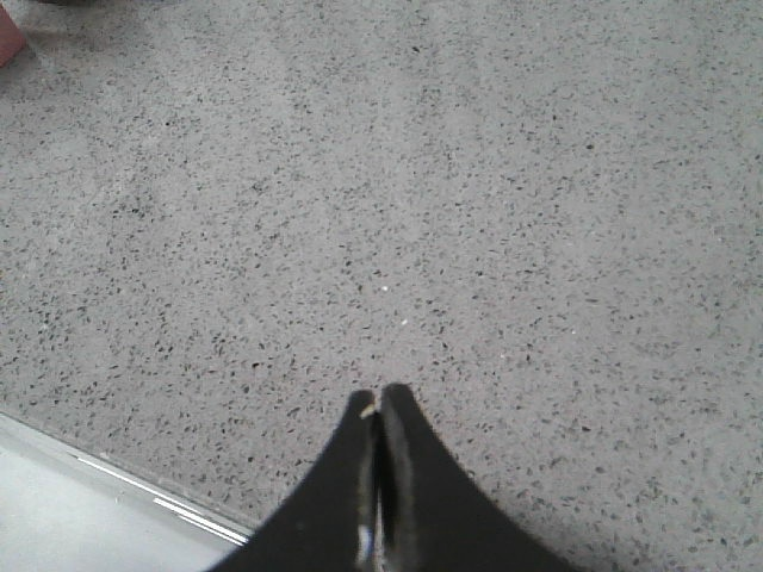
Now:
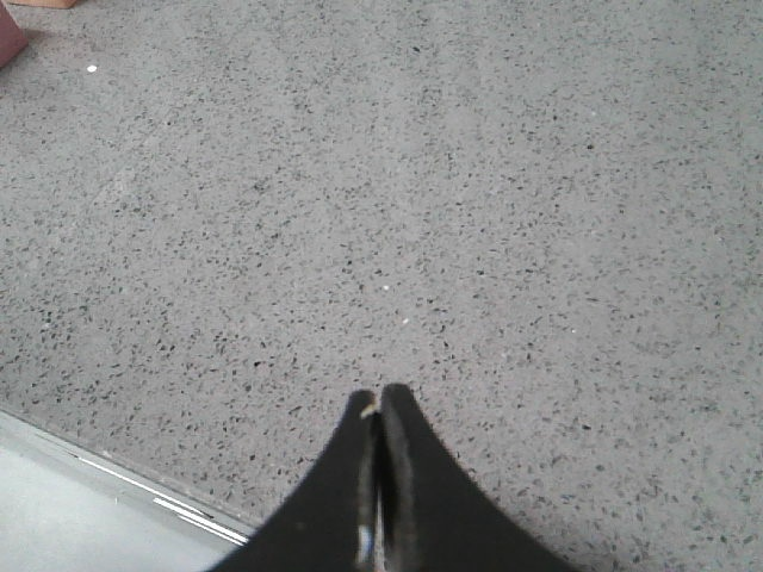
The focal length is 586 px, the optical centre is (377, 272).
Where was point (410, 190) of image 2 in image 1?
[409, 190]
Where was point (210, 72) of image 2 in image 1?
[209, 72]
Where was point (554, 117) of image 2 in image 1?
[554, 117]
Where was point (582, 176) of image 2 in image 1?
[582, 177]
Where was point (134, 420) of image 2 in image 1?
[132, 421]
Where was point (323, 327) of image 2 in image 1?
[322, 328]
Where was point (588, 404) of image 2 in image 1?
[587, 405]
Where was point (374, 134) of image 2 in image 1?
[373, 134]
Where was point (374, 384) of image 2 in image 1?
[373, 385]
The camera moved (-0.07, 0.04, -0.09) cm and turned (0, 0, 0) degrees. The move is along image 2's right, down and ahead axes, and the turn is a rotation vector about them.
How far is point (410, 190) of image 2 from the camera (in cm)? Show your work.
In image 1: (409, 190)
Lens distortion: small
Without the rotation = (409, 190) rotated by (0, 0, 0) degrees = (409, 190)
Shift in x = 409 - 410 = -1 px, too small to triangulate
Depth by eye ≈ 29.2 cm
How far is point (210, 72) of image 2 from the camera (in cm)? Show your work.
In image 1: (209, 72)
Lens distortion: small
Without the rotation = (209, 72) rotated by (0, 0, 0) degrees = (209, 72)
Shift in x = 209 - 210 = -1 px, too small to triangulate
Depth by eye ≈ 37.0 cm
